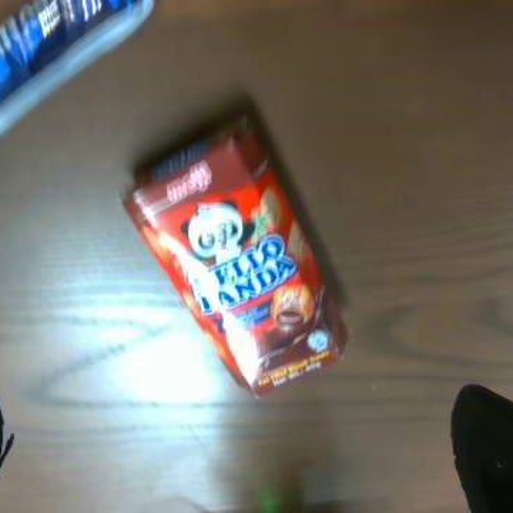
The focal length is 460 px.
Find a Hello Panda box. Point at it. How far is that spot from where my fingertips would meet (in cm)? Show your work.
Where the fingertips would meet: at (218, 424), depth ~ 9.5 cm
Hello Panda box: at (210, 208), depth ~ 23.9 cm
Forward = object depth - fingertip depth = 23.9 - 9.5 = 14.4 cm
Right of the fingertips ~ -0.5 cm
Down from the fingertips ~ -5.8 cm
Straight-line distance = sqrt(forward**2 + right**2 + down**2) = sqrt(14.4**2 + (-0.5)**2 + (-5.8)**2) = 15.5 cm
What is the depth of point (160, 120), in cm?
26.5
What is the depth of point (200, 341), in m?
0.31
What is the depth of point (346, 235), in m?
0.29
